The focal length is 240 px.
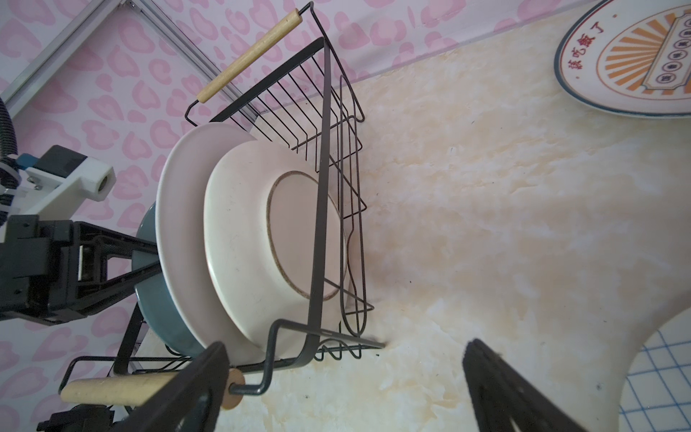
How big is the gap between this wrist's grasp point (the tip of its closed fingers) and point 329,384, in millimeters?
251

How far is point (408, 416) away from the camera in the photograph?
0.800 feet

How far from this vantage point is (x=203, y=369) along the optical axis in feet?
0.272

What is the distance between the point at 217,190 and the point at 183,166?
1.30 inches

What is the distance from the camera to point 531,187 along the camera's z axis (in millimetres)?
272

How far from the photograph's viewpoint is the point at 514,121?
316 mm

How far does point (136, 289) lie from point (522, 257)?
0.390 metres

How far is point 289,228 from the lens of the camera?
0.742 feet

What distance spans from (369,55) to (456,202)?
1.325ft

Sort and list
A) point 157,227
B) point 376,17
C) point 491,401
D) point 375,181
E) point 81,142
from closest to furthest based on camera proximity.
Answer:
point 491,401, point 157,227, point 375,181, point 376,17, point 81,142

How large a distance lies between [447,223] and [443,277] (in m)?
0.066

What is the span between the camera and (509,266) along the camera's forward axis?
0.251m

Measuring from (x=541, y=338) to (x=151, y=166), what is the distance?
85.7cm

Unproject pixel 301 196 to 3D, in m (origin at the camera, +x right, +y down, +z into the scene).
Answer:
(-0.045, -0.021, 0.257)

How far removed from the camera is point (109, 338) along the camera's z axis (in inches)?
23.93

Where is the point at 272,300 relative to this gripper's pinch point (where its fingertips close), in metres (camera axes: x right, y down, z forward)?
(-0.057, 0.013, 0.103)

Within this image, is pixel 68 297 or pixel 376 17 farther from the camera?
pixel 376 17

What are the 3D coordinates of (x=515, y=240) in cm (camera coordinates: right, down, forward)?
(18.4, 2.3, 25.9)

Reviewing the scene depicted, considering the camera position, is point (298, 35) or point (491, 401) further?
point (298, 35)

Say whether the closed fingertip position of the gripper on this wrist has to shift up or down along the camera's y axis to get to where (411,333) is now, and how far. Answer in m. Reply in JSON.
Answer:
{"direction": "down", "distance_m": 0.072}

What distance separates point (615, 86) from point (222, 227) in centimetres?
42.5

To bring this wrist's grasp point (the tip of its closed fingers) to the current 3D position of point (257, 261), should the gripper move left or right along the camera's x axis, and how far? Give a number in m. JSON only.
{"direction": "left", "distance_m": 0.068}

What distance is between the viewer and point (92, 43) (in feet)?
1.814

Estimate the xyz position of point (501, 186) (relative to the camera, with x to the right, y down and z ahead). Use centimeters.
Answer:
(18.9, -3.5, 29.0)

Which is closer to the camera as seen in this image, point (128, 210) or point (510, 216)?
point (510, 216)

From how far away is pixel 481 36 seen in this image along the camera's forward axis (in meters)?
0.427

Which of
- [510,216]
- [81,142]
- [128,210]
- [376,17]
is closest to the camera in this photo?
[510,216]
